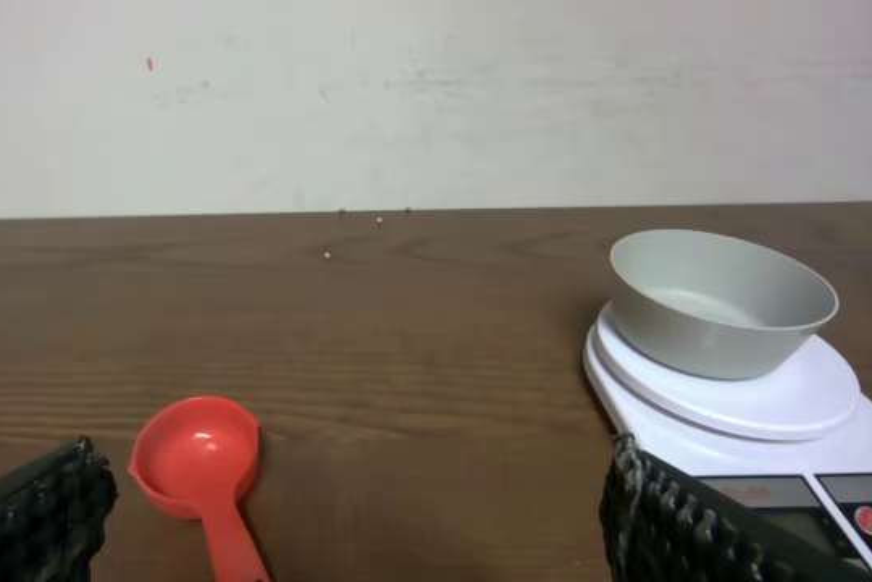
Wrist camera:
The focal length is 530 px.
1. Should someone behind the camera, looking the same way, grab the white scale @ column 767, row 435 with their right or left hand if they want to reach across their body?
left
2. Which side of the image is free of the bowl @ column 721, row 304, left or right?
left
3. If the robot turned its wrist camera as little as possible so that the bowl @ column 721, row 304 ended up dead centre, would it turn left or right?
right
